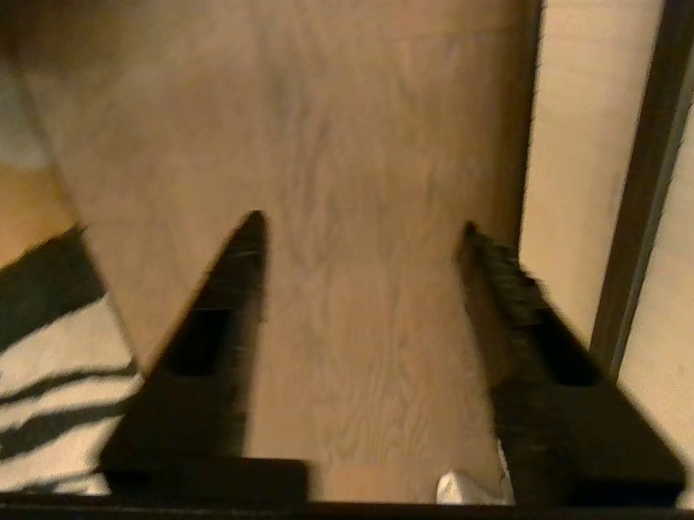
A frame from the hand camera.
Query: how far between pixel (113, 98) and pixel (479, 133)
Answer in millimeters.
Result: 380 millimeters
Query: how far between pixel (242, 76) and pixel (372, 24)
Answer in millimeters.
Result: 135 millimeters
Query: how far between pixel (508, 224) and pixel (126, 207)
Answer in millimeters.
Result: 445 millimeters
Query: i need the depth for pixel (113, 98)
Answer in millimeters.
Result: 432 millimeters
Query: Depth of pixel (479, 133) from the viewer? Answer in millimeters.
Result: 521 millimeters
Query: Estimate how far from the lens pixel (496, 41) is. Answer in millimeters.
Result: 475 millimeters
Query: i need the depth for pixel (372, 24)
Answer in millimeters.
Result: 447 millimeters
